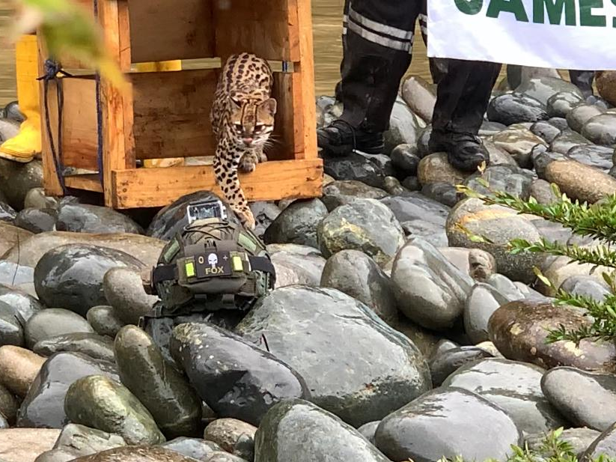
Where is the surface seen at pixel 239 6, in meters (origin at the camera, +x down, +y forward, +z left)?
(-1.26, 6.89, 0.39)

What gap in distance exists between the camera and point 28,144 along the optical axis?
22.9ft

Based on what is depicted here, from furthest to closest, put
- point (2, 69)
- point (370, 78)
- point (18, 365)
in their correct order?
point (2, 69)
point (370, 78)
point (18, 365)

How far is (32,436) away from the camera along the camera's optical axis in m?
3.54

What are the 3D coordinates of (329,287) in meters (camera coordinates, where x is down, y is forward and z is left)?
(0.21, 4.50, -0.08)

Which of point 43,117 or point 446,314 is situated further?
point 43,117

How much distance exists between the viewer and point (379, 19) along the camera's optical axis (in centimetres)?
709

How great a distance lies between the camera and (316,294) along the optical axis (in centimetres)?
423

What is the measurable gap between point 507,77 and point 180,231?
23.5 ft

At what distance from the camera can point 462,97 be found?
719cm

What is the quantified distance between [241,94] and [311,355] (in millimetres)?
2181

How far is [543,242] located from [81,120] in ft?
15.9

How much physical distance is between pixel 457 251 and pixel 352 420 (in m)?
1.82

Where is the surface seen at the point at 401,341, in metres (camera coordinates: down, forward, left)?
(0.37, 4.10, -0.31)

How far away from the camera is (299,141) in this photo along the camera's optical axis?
6.28 meters

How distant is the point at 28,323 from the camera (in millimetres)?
4662

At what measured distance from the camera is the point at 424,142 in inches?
297

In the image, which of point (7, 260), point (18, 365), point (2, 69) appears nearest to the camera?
point (18, 365)

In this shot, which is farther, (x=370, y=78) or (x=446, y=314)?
(x=370, y=78)

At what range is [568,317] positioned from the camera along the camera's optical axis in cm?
420

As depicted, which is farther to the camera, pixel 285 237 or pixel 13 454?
pixel 285 237

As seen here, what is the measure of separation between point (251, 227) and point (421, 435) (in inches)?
104

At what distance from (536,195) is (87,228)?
2419mm
